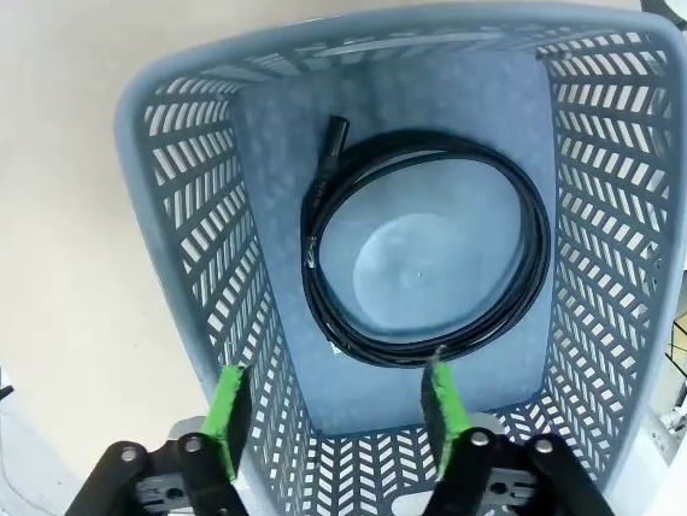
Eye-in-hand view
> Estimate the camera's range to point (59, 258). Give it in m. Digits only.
0.285
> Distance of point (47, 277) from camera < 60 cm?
yes
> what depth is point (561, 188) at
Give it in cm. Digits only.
26.2
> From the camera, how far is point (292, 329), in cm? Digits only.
30.9
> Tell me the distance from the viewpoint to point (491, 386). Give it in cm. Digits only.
33.7
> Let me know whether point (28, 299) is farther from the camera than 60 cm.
no
